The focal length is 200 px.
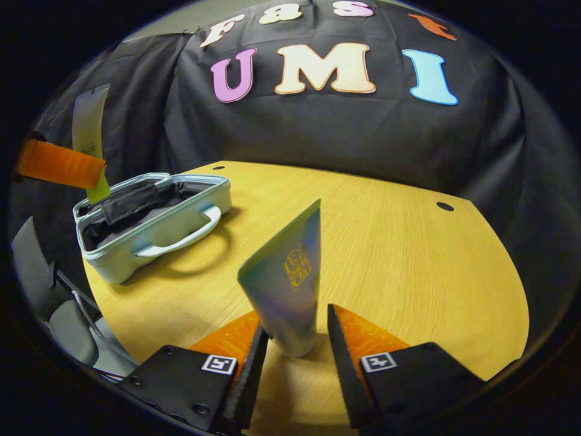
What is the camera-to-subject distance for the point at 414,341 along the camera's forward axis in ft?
0.467

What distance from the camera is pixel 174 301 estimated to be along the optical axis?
0.206 metres

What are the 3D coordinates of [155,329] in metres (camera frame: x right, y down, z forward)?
(-0.174, 0.157, 0.160)

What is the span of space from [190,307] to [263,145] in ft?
2.449

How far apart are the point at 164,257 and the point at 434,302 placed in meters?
0.436

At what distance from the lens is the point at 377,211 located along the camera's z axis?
0.420 meters

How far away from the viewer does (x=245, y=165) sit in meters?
0.814

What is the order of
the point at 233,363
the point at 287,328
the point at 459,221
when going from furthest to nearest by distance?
the point at 459,221 > the point at 287,328 > the point at 233,363

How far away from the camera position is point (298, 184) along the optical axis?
578 mm

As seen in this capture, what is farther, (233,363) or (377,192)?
(377,192)

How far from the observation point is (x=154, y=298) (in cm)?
20.4

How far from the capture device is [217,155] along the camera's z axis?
0.898m

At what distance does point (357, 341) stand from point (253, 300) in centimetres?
6.8

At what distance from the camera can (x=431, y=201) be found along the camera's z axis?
471 mm

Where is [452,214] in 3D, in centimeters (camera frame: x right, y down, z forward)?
(45.0, -1.5, 40.1)

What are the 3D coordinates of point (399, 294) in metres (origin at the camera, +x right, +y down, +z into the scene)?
(0.146, 0.116, 0.211)

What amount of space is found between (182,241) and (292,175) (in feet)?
1.594

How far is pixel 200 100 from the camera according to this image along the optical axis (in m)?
0.748

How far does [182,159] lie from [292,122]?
2.211 feet

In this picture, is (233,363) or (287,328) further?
(287,328)

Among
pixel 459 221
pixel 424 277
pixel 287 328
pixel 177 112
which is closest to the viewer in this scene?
pixel 287 328

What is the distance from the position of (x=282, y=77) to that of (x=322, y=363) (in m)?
0.903

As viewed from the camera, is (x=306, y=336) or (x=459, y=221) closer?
(x=306, y=336)
